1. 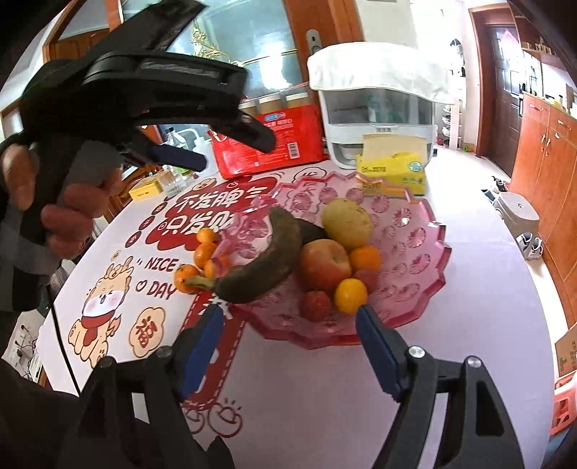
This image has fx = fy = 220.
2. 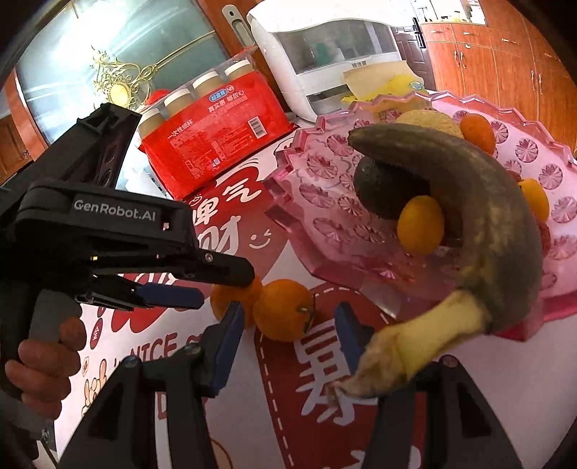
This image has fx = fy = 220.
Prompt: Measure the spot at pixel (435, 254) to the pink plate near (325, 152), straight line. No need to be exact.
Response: About 14 centimetres.

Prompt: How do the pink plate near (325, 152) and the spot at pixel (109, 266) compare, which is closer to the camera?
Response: The spot at pixel (109, 266).

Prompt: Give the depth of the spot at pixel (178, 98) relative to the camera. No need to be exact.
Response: About 30 centimetres.

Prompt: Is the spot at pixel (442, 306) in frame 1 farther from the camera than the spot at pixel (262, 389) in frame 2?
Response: Yes.

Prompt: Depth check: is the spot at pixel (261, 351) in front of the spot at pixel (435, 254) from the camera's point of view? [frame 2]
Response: No.

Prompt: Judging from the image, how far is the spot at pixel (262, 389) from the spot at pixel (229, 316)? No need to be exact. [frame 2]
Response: About 7 centimetres.

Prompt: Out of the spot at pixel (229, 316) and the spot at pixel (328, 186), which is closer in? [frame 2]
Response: The spot at pixel (229, 316).

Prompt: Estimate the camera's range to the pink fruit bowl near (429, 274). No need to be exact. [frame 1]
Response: About 18 centimetres.

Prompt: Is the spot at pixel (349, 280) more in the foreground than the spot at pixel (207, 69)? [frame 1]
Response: No.

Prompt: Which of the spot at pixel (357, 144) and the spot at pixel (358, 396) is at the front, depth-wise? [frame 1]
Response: The spot at pixel (358, 396).

